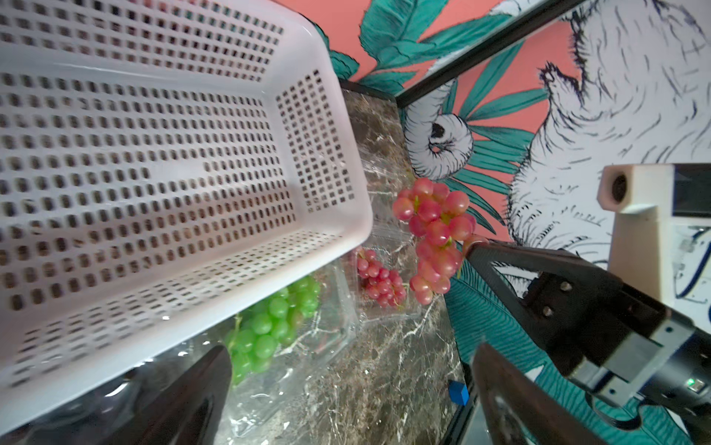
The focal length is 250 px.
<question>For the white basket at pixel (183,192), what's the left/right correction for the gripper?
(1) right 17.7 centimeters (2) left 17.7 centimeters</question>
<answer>2</answer>
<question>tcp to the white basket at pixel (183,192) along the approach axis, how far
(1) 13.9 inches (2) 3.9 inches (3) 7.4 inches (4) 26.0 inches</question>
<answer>3</answer>
